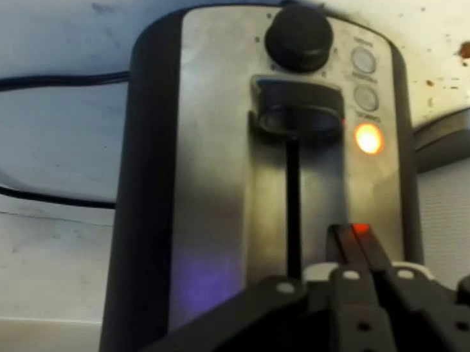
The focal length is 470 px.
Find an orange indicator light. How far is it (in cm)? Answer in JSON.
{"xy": [368, 138], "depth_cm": 21.0}
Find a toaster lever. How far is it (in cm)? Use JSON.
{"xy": [300, 107], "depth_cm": 19.2}
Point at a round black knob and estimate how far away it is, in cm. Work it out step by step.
Location: (298, 38)
Opposite edges: (266, 30), (331, 47)
Size in pixels = sqrt((331 - 266)^2 + (47 - 30)^2) = 67 px
Physical size: about 2.9 cm
Depth = focal length * physical size / size in pixels = 470 * 2.9 / 67 = 20.3 cm
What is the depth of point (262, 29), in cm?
21.2
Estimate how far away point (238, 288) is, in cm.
17.4
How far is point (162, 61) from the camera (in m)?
0.208
